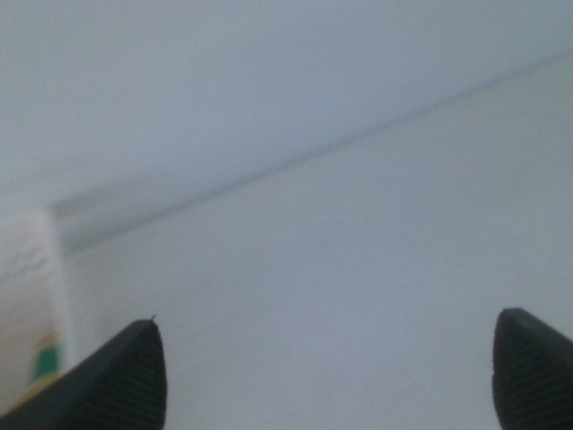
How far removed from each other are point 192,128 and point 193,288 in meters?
0.173

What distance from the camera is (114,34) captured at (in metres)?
0.492

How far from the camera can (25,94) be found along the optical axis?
499 millimetres

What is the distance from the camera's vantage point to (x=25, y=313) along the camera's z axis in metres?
0.536

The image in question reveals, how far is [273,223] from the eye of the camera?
63.8 centimetres

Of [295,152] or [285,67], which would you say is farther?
[295,152]

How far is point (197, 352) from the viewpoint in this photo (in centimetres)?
53.8

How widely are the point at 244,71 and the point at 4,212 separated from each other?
28.4 centimetres

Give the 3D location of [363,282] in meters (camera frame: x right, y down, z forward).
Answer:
(0.081, 0.071, 0.562)

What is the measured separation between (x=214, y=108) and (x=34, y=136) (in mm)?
175

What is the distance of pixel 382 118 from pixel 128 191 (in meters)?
0.327

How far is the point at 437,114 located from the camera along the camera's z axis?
729 millimetres

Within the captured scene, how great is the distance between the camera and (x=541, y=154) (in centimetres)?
64.7

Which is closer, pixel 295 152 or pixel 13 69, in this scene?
pixel 13 69

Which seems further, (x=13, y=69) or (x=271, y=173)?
(x=271, y=173)

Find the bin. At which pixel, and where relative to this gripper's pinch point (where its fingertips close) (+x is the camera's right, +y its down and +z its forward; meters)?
[2, 299], offset (-0.271, 0.048, 0.397)

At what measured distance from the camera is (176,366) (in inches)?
20.91

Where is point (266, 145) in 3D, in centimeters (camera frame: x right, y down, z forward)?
(-2.3, -8.4, 64.9)
